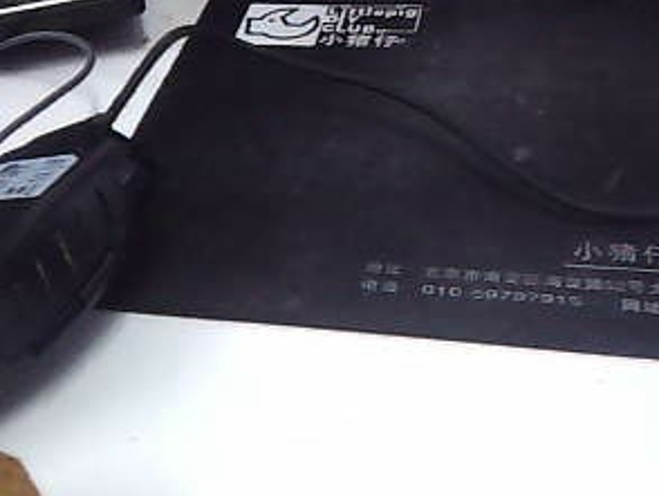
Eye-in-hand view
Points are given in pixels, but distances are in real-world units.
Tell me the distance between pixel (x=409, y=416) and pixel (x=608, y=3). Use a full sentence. Taking depth into account, pixel (x=409, y=416) and pixel (x=608, y=3) are 21.9 cm apart.
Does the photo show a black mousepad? yes
